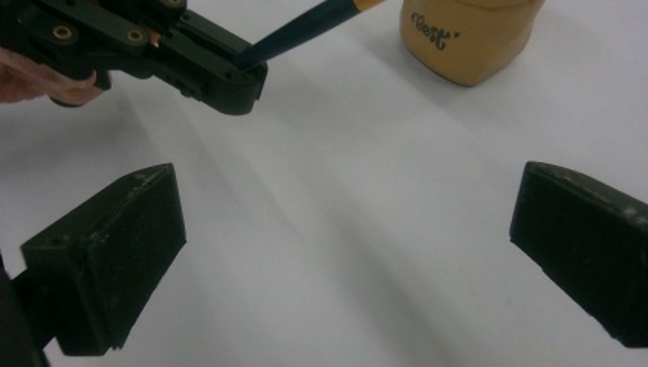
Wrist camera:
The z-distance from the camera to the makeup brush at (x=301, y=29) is eleven centimetres.
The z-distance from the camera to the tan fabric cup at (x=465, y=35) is nineteen centimetres.
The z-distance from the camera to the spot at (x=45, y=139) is twenty-four centimetres.
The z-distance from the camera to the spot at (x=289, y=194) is twenty centimetres.
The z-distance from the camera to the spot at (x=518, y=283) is sixteen centimetres.
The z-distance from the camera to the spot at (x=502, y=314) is fifteen centimetres.
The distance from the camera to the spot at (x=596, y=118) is twenty centimetres.
